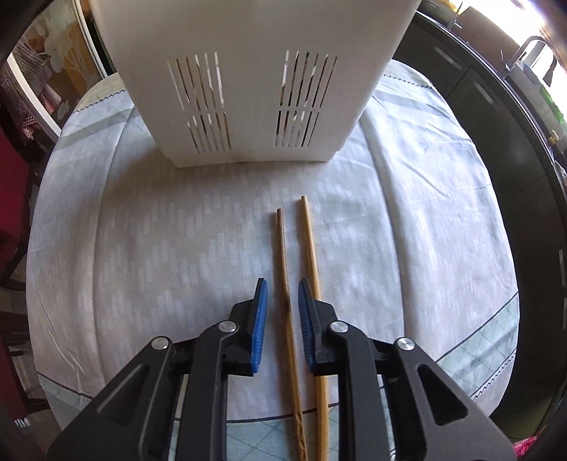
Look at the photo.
| point (419, 273) depth from viewpoint | 5.7 inches |
| point (322, 399) or point (406, 215) farther away | Point (406, 215) |
| lens-to-point (399, 231) distance | 6.1 inches |
| point (280, 346) z-depth | 4.9 inches |
| point (322, 123) depth | 4.7 inches |
| point-to-point distance point (406, 215)–point (440, 354) | 4.9 inches |
| 3D dist point (280, 346) to point (322, 123) | 5.5 inches |
| real distance point (419, 273) to point (322, 399) | 4.6 inches |
